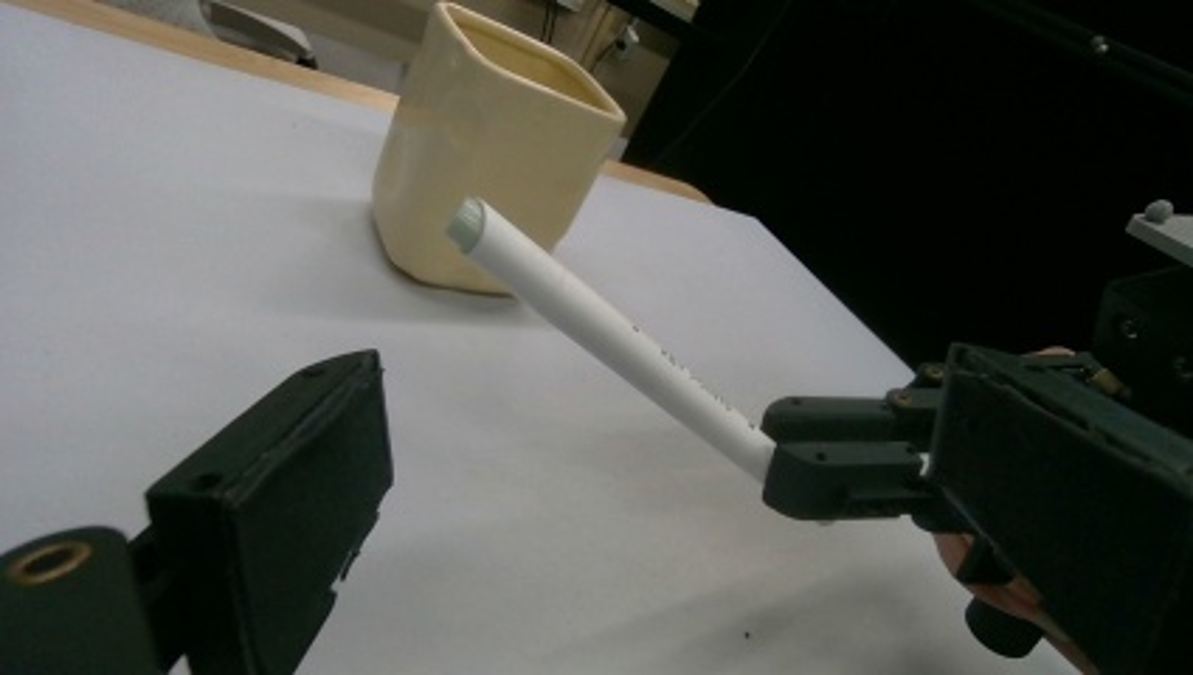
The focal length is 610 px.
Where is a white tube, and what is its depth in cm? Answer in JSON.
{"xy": [482, 232], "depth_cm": 13.3}
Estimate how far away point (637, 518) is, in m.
0.25
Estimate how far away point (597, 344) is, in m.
0.15
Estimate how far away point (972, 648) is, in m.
0.29
